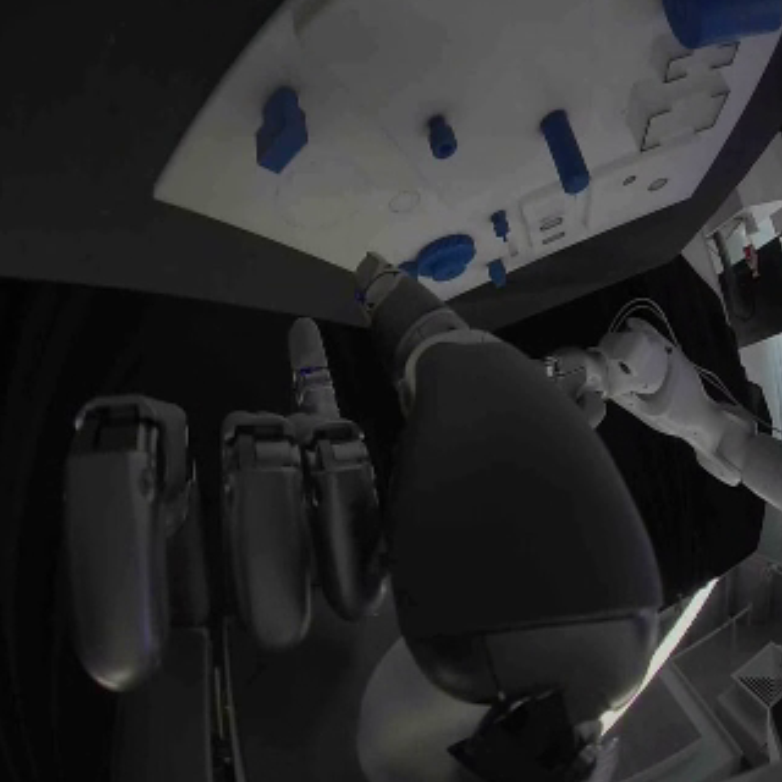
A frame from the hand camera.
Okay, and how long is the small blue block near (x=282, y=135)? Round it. I'd say 3cm.
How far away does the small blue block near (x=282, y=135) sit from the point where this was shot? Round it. Maybe 11cm.
